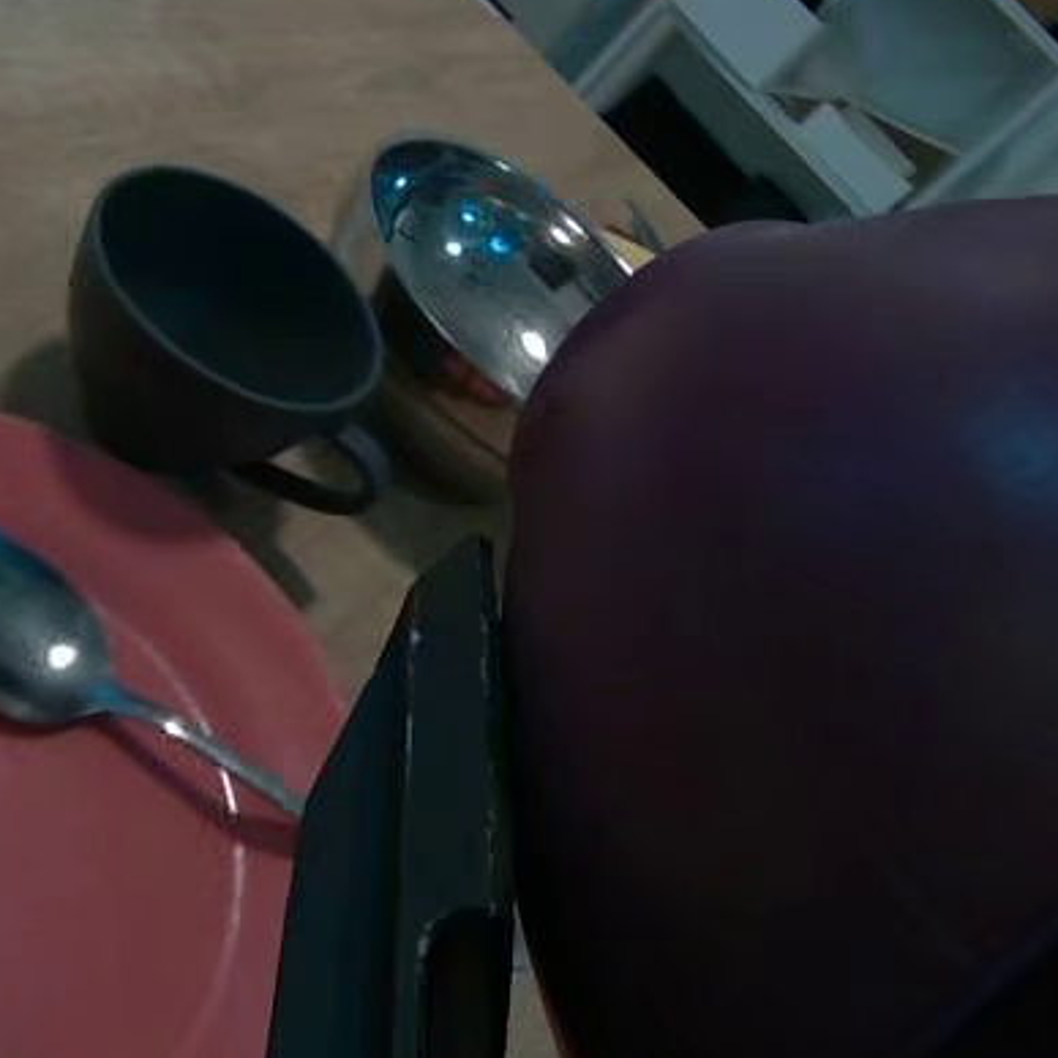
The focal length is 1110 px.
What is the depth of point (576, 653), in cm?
7.7
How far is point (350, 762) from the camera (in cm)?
8.1
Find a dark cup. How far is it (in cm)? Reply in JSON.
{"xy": [170, 361], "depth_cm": 29.1}
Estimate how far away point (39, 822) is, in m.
0.254
